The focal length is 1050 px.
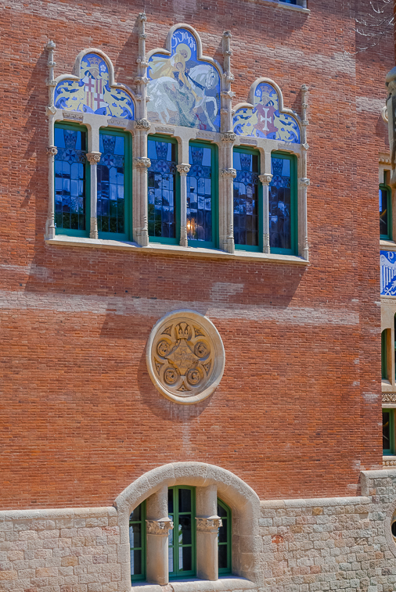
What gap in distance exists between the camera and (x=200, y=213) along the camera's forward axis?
20.1 meters

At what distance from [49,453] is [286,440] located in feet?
16.4

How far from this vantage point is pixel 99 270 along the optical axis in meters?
18.7

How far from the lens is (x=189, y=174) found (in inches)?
790

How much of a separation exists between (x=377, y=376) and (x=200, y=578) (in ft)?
19.2

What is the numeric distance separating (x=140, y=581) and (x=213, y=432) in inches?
117

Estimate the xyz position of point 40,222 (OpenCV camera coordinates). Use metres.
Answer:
(-2.73, -1.27, 18.22)

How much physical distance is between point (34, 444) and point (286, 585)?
19.2 feet

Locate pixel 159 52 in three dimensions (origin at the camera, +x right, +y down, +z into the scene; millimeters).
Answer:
(-733, -4618, 19807)

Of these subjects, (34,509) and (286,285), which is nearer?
(34,509)

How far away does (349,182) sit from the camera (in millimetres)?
22149

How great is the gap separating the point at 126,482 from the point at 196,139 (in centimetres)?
657

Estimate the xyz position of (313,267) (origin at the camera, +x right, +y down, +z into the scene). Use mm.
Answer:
(2338, -571, 21311)

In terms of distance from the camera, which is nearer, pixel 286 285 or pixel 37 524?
pixel 37 524

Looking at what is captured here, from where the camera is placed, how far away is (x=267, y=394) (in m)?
20.4

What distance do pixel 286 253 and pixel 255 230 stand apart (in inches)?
33.3

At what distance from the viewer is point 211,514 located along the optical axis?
19475 mm

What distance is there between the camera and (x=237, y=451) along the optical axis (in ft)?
65.4

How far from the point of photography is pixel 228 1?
20.7 metres

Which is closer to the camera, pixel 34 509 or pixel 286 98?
pixel 34 509

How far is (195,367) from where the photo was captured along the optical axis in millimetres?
19669
